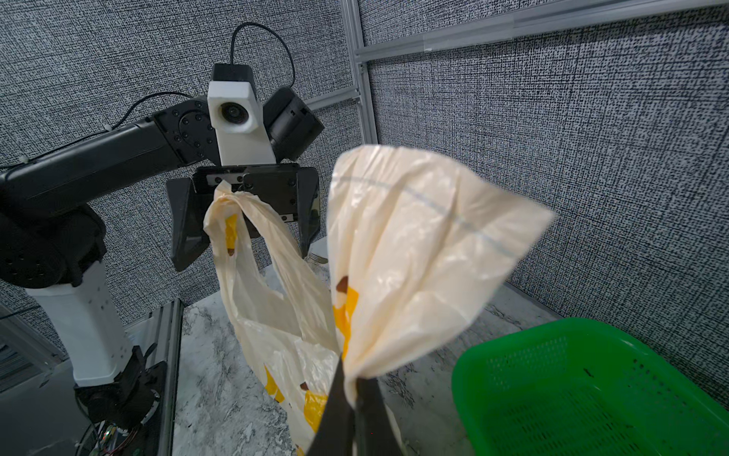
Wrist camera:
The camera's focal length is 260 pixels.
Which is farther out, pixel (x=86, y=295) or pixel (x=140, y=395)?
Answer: Pixel (x=140, y=395)
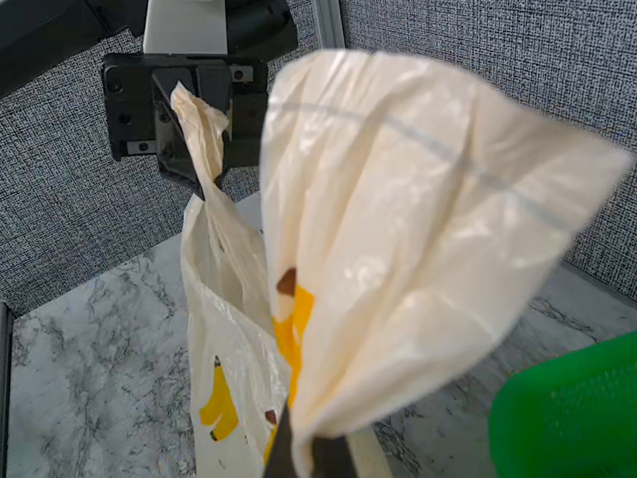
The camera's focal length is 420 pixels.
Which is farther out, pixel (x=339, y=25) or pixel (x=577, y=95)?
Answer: Pixel (x=339, y=25)
